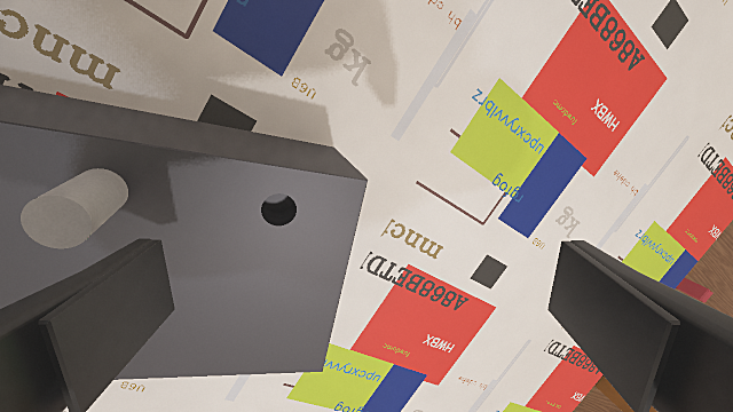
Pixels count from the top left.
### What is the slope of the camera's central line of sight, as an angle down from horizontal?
~64 degrees

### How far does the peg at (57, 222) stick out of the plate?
~3 centimeters

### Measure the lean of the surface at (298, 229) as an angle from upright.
~90 degrees

